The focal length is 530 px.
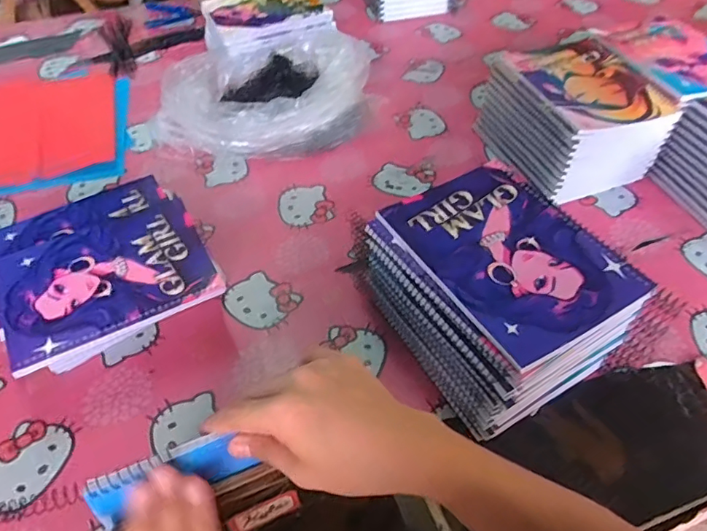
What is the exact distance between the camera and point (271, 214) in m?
0.707

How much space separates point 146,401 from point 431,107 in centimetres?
63.7

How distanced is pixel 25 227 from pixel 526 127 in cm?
63.0

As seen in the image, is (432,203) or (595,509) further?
(432,203)

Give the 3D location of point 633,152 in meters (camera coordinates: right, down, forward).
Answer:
(0.386, -0.156, 0.725)

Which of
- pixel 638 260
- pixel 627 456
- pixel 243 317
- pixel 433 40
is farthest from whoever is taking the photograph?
pixel 433 40

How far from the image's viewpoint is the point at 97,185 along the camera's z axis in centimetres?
75.8

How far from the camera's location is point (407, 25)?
109.8 cm

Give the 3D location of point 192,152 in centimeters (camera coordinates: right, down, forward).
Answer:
(-24.1, -16.8, 78.5)

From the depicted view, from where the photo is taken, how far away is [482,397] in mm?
448

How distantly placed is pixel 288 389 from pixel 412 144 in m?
0.570

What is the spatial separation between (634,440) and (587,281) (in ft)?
0.597

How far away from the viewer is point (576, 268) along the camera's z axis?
0.446m

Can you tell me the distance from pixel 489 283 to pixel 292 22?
0.701m

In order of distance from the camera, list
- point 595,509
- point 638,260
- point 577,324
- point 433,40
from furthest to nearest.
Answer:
point 433,40, point 638,260, point 577,324, point 595,509

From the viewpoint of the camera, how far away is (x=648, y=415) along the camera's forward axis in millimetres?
516

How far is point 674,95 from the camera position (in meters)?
0.689

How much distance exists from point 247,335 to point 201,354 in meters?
0.052

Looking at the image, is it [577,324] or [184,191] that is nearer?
[577,324]

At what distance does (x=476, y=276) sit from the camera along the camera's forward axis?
1.452 ft

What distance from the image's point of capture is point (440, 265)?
1.466 feet

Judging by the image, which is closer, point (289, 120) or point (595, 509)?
point (595, 509)

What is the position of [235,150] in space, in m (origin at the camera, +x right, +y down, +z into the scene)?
(-0.174, -0.170, 0.778)
